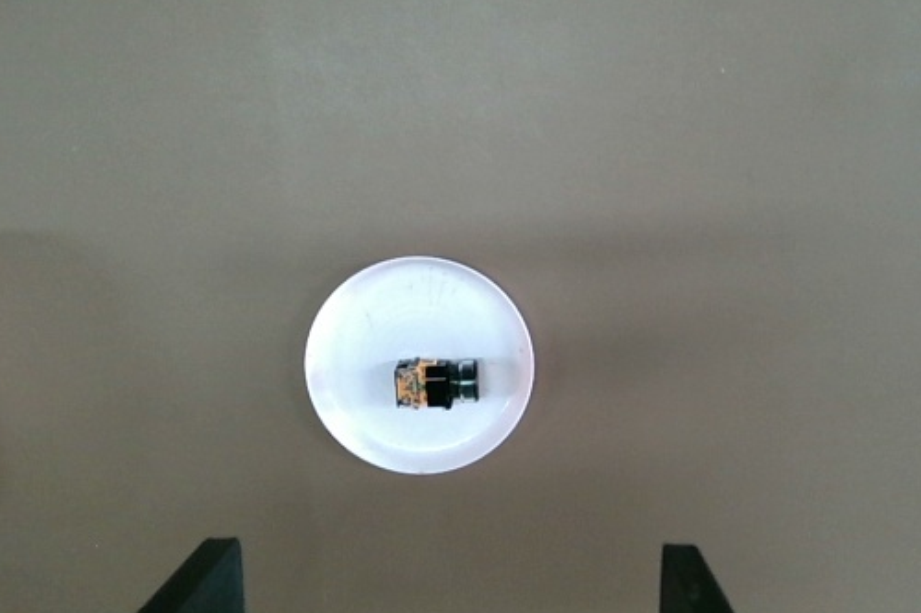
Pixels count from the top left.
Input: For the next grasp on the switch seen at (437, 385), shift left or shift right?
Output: left
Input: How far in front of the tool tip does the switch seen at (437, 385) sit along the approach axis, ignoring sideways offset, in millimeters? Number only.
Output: 402
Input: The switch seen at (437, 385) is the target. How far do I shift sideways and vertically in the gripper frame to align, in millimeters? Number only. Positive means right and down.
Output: -40, 54
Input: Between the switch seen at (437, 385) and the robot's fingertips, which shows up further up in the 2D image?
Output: the switch seen at (437, 385)
